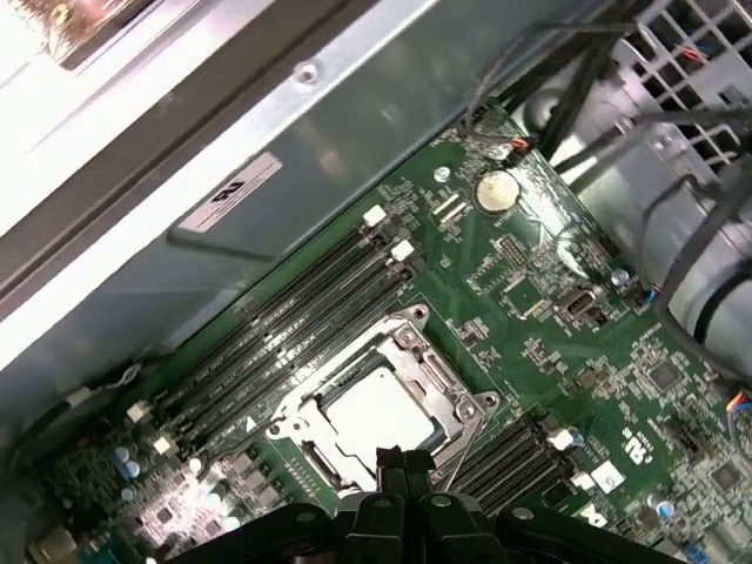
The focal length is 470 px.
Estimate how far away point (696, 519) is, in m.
0.228
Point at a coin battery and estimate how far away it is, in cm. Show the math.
Location: (496, 192)
Edge pixels: (486, 212), (506, 173)
Size in pixels = sqrt((506 - 486)^2 + (212 - 173)^2) = 44 px
Real size: about 2.1 cm
Depth = focal length * real size / size in pixels = 470 * 2.1 / 44 = 22.4 cm
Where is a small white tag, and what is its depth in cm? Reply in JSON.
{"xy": [608, 476], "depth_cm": 22.9}
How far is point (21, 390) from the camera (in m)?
0.148
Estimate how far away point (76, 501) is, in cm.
23.7
